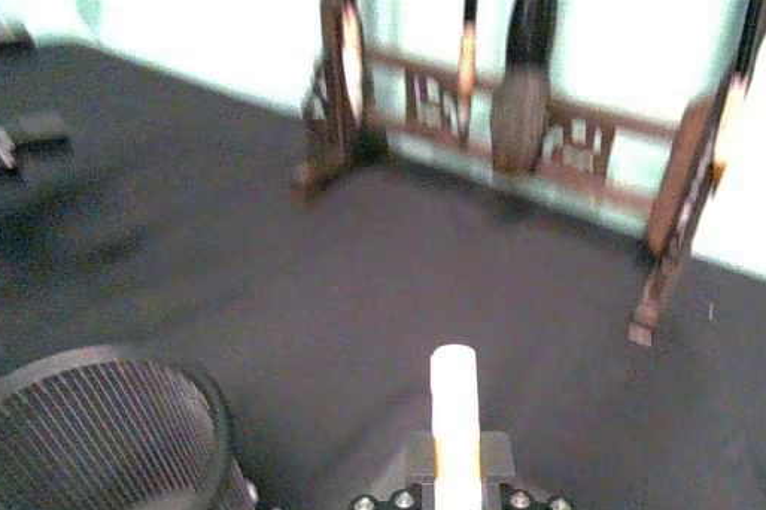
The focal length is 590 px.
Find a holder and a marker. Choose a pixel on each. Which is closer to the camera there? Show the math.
Holder: at (93, 503), depth ≈ 22.5 cm
Marker: at (456, 427), depth ≈ 15.5 cm
Depths: 15.5 < 22.5
Closer to the camera: marker
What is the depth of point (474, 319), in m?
0.34
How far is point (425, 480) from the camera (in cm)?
14.4
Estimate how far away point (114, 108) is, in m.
0.56
